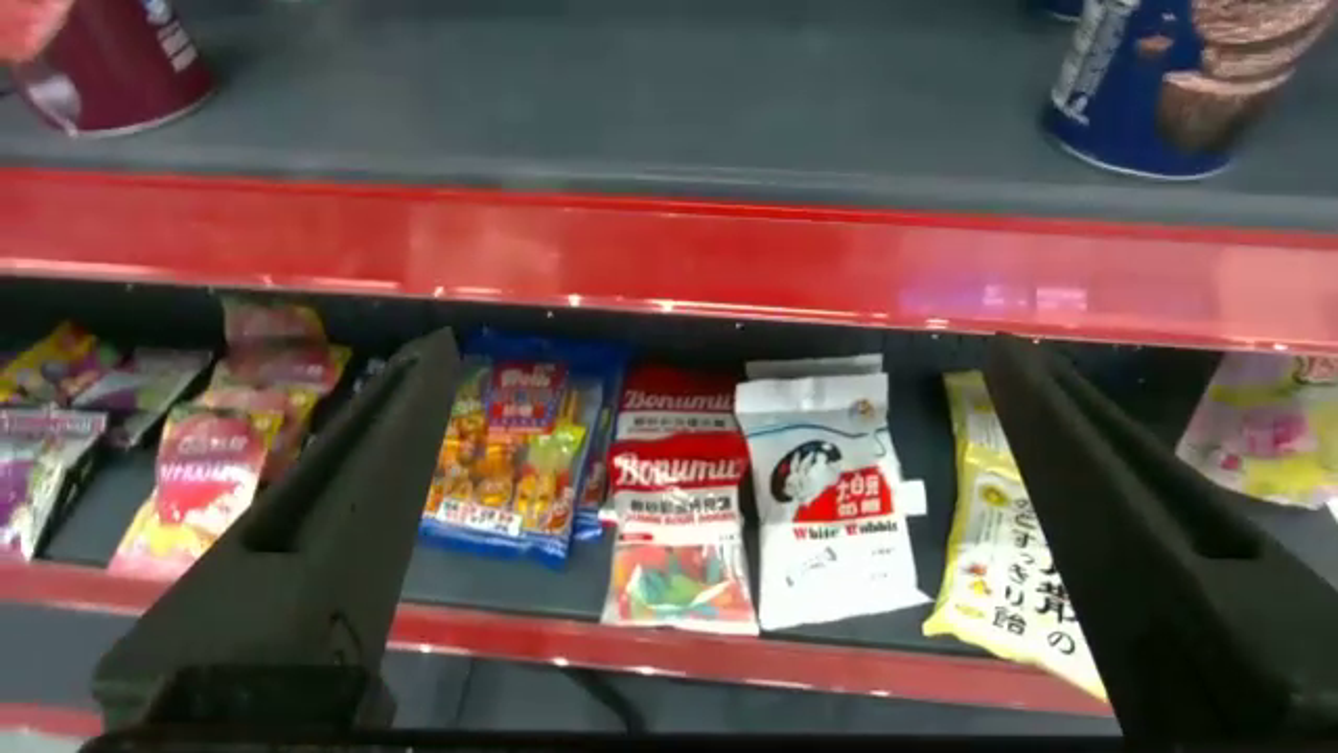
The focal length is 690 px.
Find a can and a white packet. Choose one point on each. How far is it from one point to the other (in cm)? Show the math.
Can: pixel (1178, 65), depth: about 21.6 cm
White packet: pixel (833, 492), depth: about 58.7 cm
Difference across the image: about 19.4 cm
Depth difference = 58.7 - 21.6 = 37.1 cm
Straight-line distance = sqrt(difference across the image^2 + depth difference^2) = sqrt(19.4^2 + 37.1^2) = 41.9 cm
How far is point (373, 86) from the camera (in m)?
0.296
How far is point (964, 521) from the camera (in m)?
0.592
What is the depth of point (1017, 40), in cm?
31.6
